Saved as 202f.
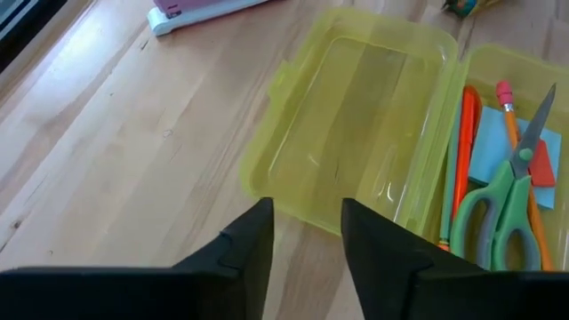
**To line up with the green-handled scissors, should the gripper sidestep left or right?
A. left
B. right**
B

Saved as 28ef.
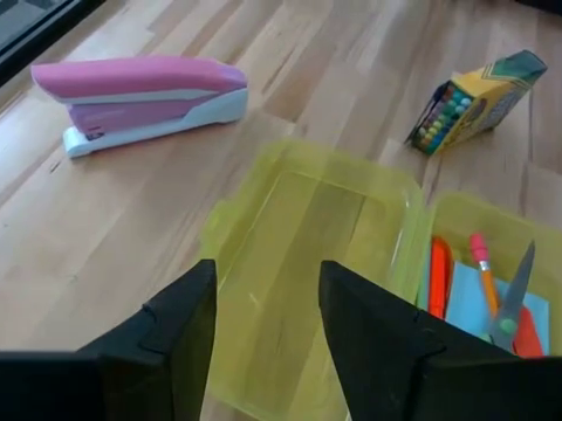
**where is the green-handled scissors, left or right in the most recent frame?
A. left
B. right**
B

